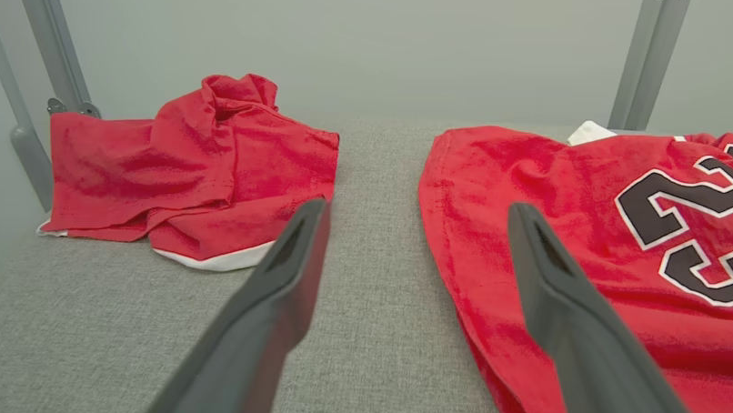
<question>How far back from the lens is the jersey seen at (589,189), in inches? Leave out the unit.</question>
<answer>12.1</answer>
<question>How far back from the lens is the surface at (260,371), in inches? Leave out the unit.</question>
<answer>2.8</answer>
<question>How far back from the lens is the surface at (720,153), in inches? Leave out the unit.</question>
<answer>10.4</answer>
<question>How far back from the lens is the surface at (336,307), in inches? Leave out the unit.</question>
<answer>10.0</answer>
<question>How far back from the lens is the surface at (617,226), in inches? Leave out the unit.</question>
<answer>10.7</answer>
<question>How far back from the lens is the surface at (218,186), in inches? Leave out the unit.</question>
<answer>11.9</answer>
